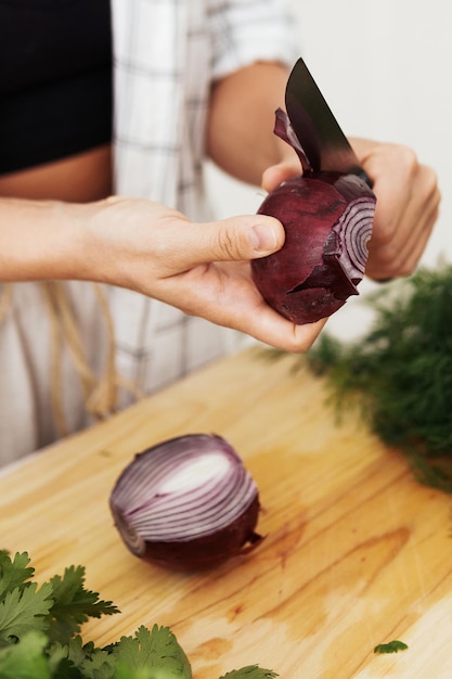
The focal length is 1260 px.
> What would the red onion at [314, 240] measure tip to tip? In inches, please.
About 4.3 inches
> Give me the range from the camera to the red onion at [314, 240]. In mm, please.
About 658 millimetres
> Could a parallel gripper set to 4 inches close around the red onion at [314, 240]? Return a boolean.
True
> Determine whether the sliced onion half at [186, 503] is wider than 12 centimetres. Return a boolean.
False
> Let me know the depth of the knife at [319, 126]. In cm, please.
About 67.9 centimetres
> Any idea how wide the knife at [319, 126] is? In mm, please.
About 23 millimetres
